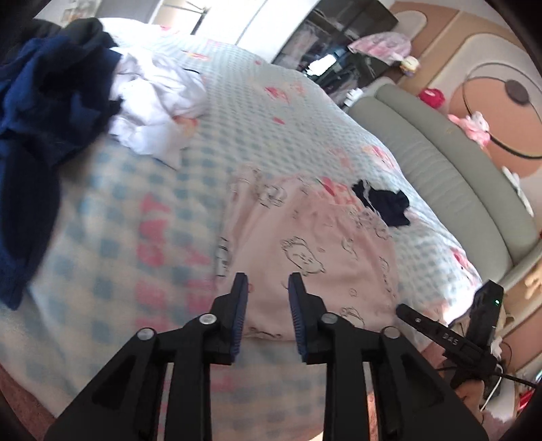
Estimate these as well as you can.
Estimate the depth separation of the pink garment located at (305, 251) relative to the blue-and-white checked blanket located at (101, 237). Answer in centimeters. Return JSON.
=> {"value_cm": 9.0}
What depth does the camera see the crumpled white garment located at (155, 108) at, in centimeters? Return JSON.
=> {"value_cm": 20.2}
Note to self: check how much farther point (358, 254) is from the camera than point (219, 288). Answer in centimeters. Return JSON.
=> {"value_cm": 9.6}
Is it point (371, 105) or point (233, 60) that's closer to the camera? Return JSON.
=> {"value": "point (233, 60)"}
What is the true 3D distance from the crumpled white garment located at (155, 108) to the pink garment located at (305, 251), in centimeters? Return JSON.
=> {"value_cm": 24.3}
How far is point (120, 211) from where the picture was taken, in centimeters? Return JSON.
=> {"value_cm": 13.2}
